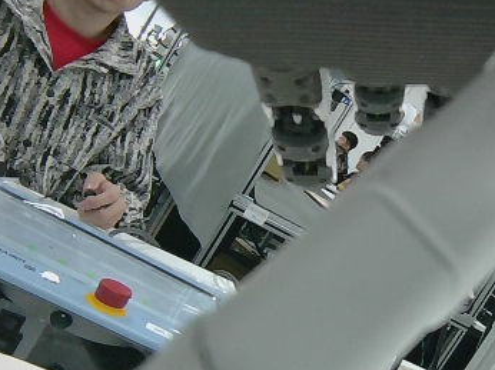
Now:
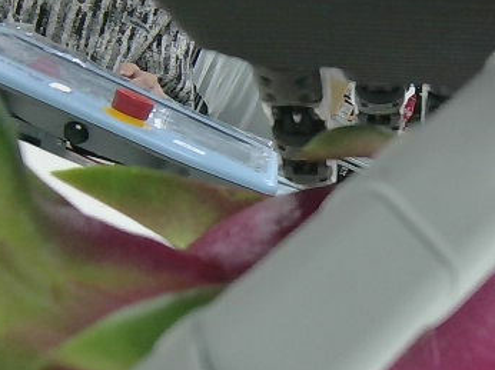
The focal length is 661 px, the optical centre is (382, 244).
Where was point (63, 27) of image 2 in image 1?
[29, 118]
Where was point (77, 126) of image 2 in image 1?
[63, 315]
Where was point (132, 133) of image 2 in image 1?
[111, 323]
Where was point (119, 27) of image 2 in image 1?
[85, 124]
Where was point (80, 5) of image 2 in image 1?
[48, 98]
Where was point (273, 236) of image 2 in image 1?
out of view
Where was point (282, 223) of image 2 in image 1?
out of view
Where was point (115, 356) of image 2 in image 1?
out of view
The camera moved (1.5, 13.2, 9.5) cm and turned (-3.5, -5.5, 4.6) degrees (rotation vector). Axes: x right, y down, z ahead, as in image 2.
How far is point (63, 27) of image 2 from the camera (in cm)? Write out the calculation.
Match in image 1: (29, 118)
Lens distortion: small
Without the rotation = (29, 118) rotated by (3.5, 5.5, -4.6) degrees = (93, 108)
Parallax in y = 108 − 27 = 81 px
Pixels from centre = 108 − 244 = -136 px
Depth = (focal length × move down − pixels from centre × move ahead) / parallax = (661 × 13.2 − (-136) × 9.5) / 81 = (8725.2 − (-1292)) / 81 = 10017.2 / 81 = 123.7 cm
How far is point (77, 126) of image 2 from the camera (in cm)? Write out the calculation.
Match in image 1: (63, 315)
Lens distortion: small
Without the rotation = (63, 315) rotated by (3.5, 5.5, -4.6) degrees = (144, 294)
Parallax in y = 294 − 126 = 168 px
Pixels from centre = 294 − 244 = 50 px
Depth = (focal length × move down − pixels from centre × move ahead) / parallax = (661 × 13.2 − 50 × 9.5) / 168 = (8725.2 − 475) / 168 = 8250.2 / 168 = 49.1 cm
